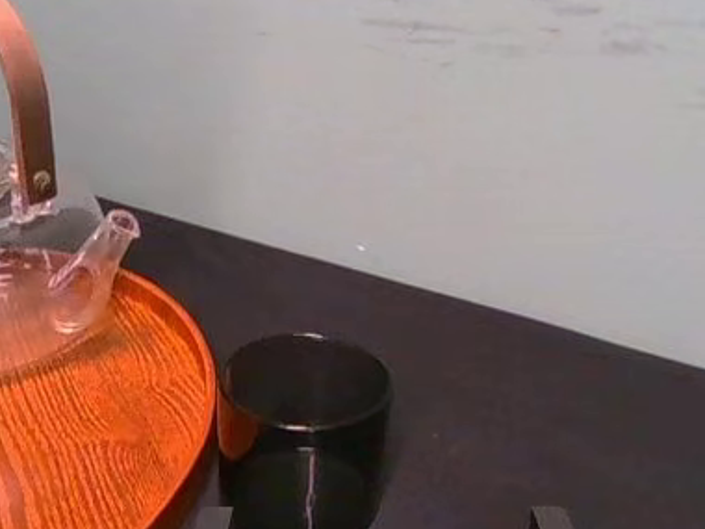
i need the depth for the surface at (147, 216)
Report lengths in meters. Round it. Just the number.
0.58
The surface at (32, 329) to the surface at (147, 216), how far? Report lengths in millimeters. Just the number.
254
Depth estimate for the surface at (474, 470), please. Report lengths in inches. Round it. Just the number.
13
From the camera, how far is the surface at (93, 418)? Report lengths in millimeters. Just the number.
333
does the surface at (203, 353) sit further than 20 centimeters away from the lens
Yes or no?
Yes.
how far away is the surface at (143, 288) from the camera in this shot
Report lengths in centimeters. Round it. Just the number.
43
